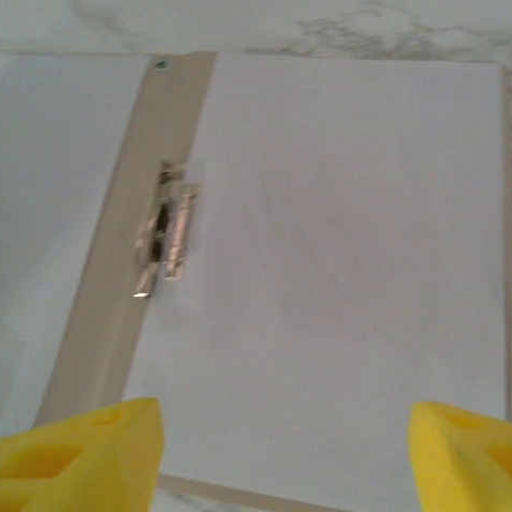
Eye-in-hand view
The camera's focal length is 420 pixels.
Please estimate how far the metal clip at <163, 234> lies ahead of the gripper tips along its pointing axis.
19.4 centimetres
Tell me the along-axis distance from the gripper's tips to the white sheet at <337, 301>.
15.1 centimetres
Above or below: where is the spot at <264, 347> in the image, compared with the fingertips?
above
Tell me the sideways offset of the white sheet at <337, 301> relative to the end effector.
3.0 centimetres right
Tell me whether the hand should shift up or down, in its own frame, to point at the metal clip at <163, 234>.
down
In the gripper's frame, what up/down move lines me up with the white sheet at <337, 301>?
5.7 centimetres down
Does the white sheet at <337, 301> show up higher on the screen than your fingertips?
yes
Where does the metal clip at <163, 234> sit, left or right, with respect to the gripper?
left
